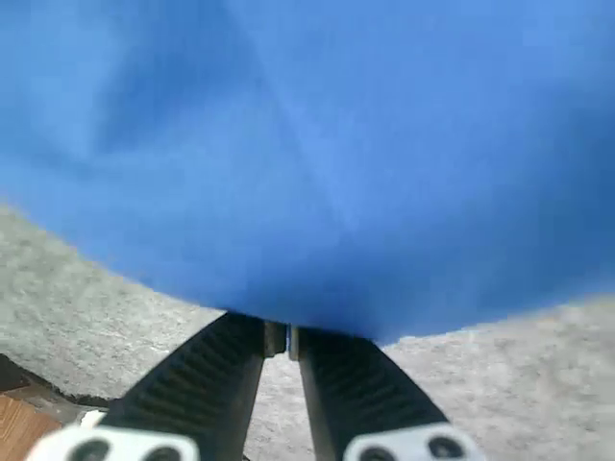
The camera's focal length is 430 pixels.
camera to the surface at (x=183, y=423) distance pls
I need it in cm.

8.0

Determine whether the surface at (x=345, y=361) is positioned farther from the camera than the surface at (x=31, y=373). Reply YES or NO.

NO

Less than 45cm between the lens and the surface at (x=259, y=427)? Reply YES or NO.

YES

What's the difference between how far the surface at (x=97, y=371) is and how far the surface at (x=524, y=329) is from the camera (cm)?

6.6

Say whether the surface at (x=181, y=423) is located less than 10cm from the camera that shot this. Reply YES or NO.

YES

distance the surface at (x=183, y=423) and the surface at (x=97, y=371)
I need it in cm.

15.5

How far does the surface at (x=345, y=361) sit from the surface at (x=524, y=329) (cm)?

7.4

